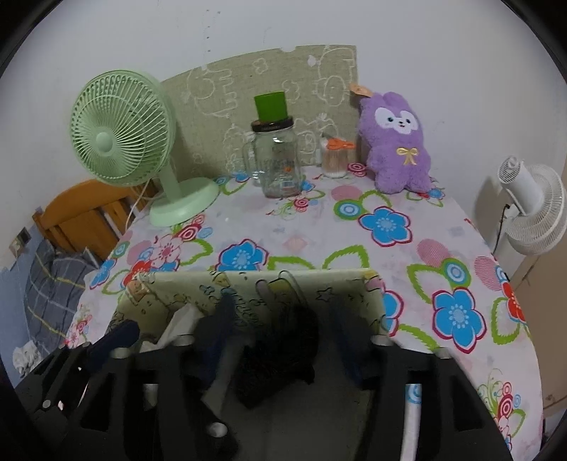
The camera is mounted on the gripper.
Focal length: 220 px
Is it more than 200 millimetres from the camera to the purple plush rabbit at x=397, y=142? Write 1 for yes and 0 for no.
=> 1
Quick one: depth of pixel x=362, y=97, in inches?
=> It's roughly 13.7 inches from the lens.
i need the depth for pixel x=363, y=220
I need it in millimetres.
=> Pixel x=363, y=220 sits about 314 millimetres away.
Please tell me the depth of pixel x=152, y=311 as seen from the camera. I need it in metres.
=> Its depth is about 0.166 metres.
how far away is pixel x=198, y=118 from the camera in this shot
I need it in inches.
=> It's roughly 16.4 inches from the lens.
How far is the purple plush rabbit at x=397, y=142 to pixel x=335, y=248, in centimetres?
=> Estimated: 23.0 centimetres.
